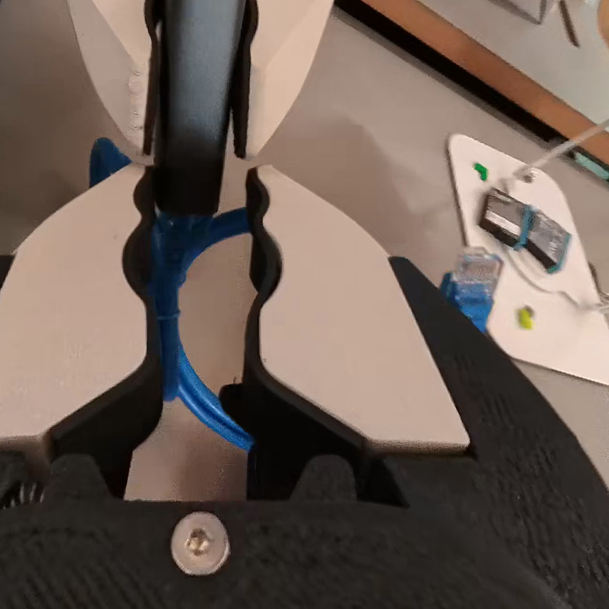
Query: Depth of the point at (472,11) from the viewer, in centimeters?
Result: 54.0 cm
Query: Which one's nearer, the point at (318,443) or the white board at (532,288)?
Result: The point at (318,443)
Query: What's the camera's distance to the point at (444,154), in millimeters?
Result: 501 mm
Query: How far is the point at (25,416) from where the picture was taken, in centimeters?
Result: 6.4 cm
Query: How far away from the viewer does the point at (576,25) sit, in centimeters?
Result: 70.9 cm
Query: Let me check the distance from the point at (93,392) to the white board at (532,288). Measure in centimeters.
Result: 48.6 cm
